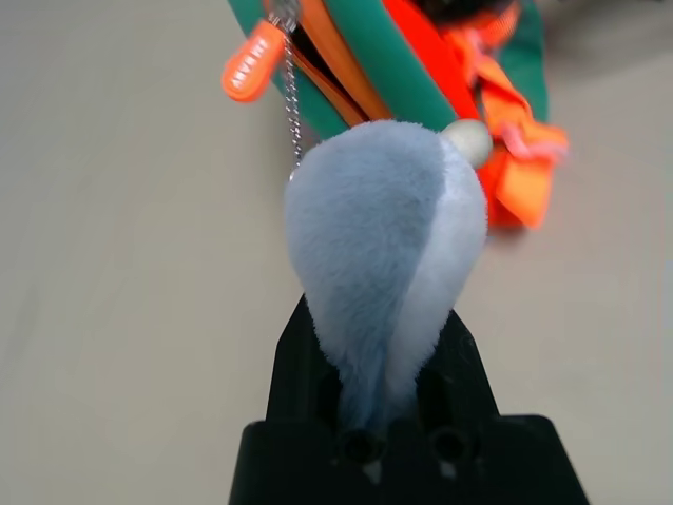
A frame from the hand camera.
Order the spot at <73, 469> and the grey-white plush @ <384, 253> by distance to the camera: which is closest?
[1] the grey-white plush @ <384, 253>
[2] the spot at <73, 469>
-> 1
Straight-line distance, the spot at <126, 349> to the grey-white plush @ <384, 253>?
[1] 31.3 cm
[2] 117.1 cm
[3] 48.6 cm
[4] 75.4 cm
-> 1
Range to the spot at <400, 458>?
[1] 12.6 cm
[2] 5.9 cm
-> 2
